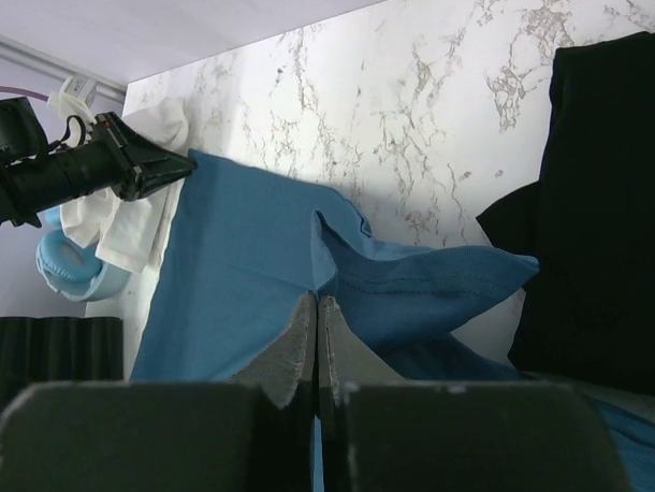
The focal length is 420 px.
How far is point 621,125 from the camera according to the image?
0.823ft

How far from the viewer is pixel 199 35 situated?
1.824ft

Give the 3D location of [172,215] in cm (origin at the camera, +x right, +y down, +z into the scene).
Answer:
(-23.0, -4.5, 62.1)

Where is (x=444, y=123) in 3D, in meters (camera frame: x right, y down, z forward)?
(0.097, -0.102, 0.350)

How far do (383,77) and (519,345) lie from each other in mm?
268

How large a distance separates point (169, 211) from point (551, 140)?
520mm

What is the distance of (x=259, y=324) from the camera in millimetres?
460

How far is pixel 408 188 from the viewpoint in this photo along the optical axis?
1.194ft

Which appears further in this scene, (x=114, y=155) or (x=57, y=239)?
(x=57, y=239)

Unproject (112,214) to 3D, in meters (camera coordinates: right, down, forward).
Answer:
(-0.306, -0.045, 0.591)

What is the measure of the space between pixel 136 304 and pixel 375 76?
503mm

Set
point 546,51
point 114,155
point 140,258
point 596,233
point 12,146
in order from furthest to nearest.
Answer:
point 140,258 > point 114,155 > point 12,146 > point 546,51 > point 596,233

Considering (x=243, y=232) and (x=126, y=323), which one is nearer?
(x=243, y=232)

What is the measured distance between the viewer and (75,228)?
0.61 metres

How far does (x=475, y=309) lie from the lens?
0.711 feet

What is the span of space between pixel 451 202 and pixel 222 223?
1.002 feet

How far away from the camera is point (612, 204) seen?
24.8cm

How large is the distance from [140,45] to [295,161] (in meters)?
0.36

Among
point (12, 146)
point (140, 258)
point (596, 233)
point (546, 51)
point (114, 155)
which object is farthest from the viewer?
point (140, 258)

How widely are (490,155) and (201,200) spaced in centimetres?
38.9

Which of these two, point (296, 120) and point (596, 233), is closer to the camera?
point (596, 233)

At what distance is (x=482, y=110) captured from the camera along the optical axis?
1.081 feet

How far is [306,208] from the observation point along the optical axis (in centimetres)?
44.0
